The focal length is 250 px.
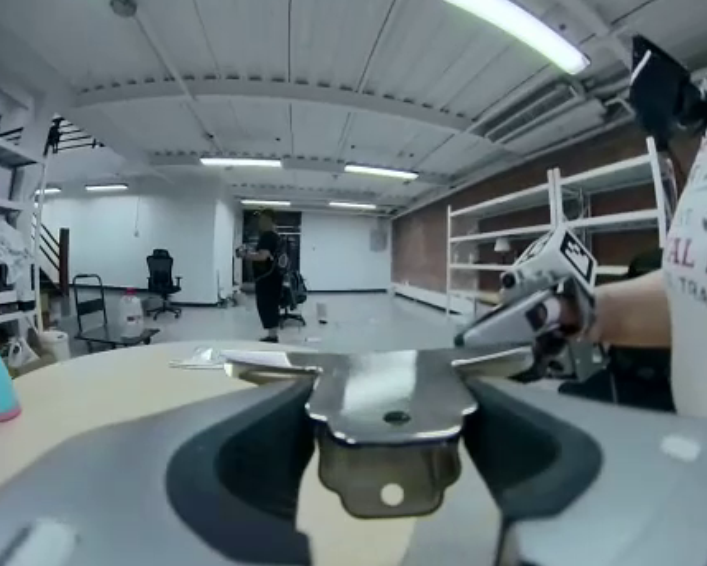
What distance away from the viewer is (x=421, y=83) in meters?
2.010

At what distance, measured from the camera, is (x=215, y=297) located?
17.041 ft

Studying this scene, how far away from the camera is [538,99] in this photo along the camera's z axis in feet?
5.518

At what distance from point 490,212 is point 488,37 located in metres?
2.461

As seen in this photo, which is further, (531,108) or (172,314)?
(172,314)

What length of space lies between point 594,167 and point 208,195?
665.6 cm

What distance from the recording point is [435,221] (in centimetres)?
504.5

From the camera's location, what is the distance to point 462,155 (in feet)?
11.869

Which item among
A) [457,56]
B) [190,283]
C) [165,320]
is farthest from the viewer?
[190,283]

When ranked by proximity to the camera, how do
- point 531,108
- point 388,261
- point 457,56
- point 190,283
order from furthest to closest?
point 388,261 > point 190,283 > point 531,108 > point 457,56

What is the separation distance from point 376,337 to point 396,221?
11.844 ft

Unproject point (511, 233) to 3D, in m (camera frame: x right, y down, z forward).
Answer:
(1.862, -0.560, 2.548)

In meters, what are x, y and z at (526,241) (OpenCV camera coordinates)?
(2.285, -0.512, 2.804)

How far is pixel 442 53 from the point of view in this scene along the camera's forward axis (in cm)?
154.8

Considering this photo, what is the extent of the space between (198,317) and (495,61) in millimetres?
5537

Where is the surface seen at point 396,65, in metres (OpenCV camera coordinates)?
(0.358, -2.009, 1.777)

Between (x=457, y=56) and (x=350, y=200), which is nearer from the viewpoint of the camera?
(x=457, y=56)

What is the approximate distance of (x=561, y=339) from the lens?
20.1 cm

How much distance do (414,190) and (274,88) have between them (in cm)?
381.8

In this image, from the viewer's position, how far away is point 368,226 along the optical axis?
19.537 ft

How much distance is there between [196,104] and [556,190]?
160.05 inches

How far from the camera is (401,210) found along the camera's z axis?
5735 millimetres

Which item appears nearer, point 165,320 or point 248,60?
point 248,60
